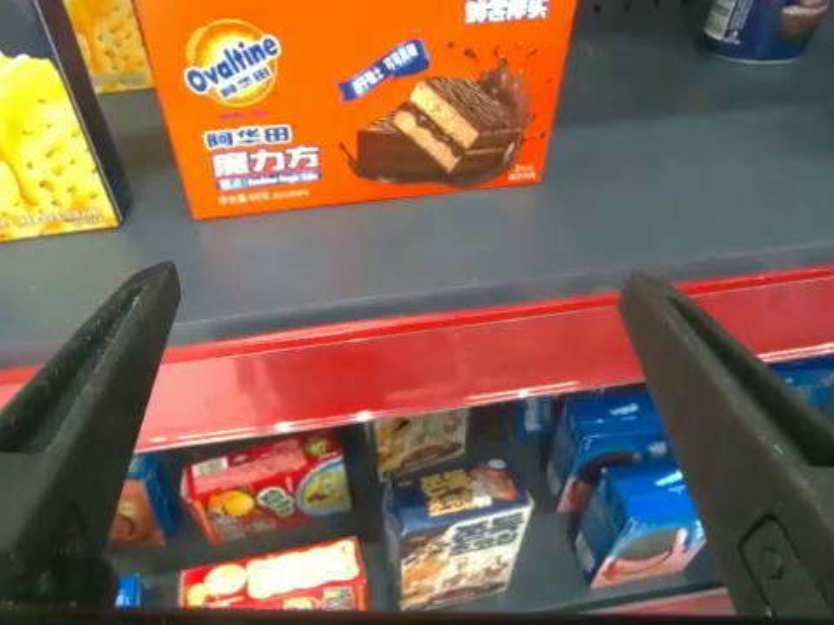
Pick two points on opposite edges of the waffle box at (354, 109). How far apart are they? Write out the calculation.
Actual size ≈ 17.0 cm
Edge pixels: (162, 109), (555, 109)
Apparent size = 555 - 162 = 393 px
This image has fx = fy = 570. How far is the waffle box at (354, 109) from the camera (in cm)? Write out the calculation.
Distance = focal length · actual size / apparent size = 570 · 17.0 / 393 = 24.7 cm
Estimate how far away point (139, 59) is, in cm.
37.1
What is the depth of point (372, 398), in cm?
22.7
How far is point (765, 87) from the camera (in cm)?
36.6
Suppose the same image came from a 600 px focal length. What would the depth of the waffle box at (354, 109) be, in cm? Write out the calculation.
Distance = focal length · actual size / apparent size = 600 · 17.0 / 393 = 26.0 cm
